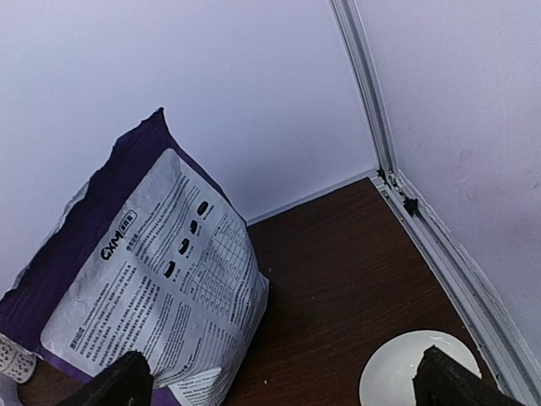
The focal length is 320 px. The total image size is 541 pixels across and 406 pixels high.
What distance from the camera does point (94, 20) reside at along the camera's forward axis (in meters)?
0.401

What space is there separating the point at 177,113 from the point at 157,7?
0.185 m

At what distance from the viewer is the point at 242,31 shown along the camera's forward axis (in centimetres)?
44.7

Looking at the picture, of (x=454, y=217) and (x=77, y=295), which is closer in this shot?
(x=77, y=295)

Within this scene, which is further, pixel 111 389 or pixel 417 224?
pixel 417 224

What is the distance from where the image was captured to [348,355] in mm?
338

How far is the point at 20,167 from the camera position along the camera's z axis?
1.690ft

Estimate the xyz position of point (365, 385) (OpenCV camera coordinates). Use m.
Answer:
(0.086, 0.167, 0.249)

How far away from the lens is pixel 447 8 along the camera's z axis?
214mm

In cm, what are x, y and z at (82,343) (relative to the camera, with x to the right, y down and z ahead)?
(-14.7, 10.9, 20.1)

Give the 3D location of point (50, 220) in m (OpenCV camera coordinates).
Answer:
(-0.491, 0.039, 0.590)

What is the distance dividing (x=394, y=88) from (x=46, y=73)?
58.7 cm

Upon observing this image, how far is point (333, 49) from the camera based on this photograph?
475mm

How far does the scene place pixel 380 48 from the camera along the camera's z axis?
40.9 centimetres

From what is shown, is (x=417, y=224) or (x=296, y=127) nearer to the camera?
(x=417, y=224)

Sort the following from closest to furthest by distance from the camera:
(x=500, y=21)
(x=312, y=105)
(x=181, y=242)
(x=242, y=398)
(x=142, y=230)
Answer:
(x=500, y=21), (x=142, y=230), (x=181, y=242), (x=242, y=398), (x=312, y=105)

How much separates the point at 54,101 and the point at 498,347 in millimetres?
763

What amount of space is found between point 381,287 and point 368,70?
13.40 inches

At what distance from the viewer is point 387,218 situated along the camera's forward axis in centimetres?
47.9

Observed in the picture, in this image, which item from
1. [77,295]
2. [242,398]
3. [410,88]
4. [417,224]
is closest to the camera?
[77,295]

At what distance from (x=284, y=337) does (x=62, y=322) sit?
27.9cm

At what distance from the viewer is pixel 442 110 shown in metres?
0.317

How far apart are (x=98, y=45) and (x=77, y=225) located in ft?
1.207
